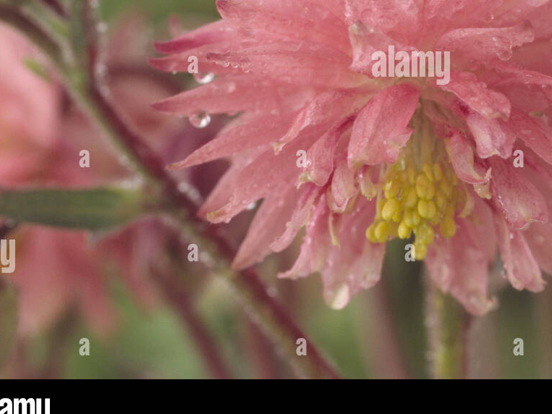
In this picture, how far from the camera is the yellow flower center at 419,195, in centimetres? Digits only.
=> 12.9
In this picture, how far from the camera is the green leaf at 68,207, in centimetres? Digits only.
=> 14.0
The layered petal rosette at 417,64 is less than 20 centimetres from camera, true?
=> yes
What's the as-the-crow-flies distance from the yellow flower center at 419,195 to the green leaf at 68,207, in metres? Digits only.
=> 0.036
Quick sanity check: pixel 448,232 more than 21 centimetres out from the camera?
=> no
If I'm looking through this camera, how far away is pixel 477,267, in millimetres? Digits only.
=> 132
